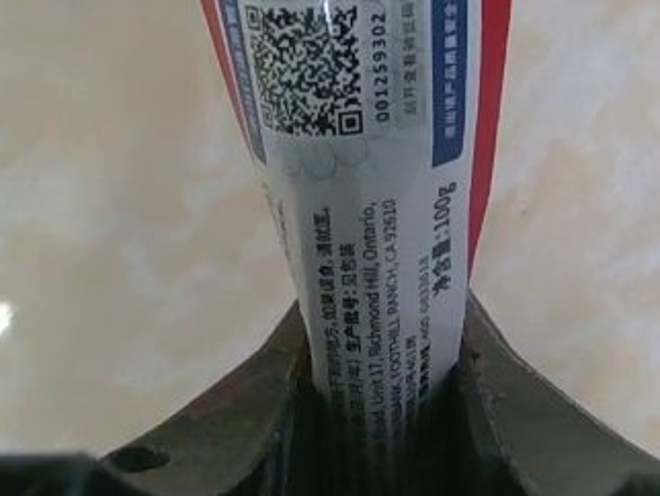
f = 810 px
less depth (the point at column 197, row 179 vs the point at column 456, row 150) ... The point at column 456, row 150.
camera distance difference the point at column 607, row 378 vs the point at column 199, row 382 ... 66mm.
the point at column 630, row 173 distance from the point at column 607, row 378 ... 88mm.
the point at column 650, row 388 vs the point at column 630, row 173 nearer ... The point at column 630, row 173.
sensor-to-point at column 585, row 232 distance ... 258mm.
